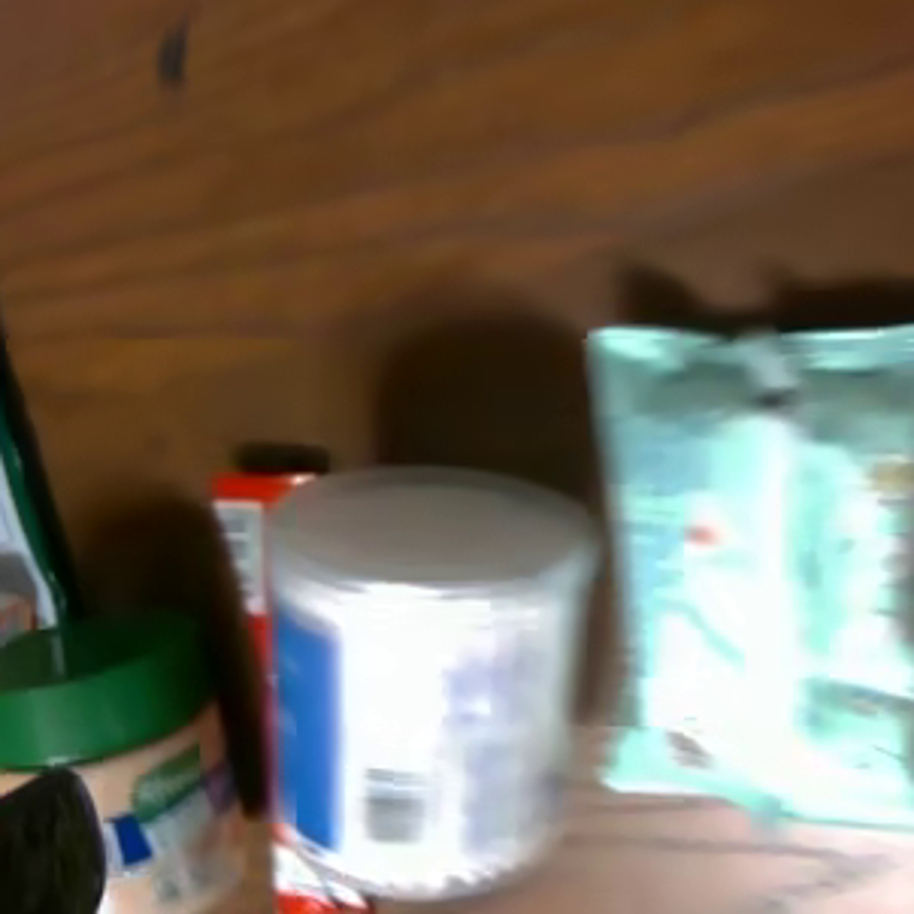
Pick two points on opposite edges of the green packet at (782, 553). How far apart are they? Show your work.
True span ≈ 12.1 cm
Endpoints: (782, 334), (782, 815)
Span in pixels = 815 − 334 = 481 px
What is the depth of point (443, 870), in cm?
22.7
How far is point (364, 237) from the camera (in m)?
0.27
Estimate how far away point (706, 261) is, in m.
0.24
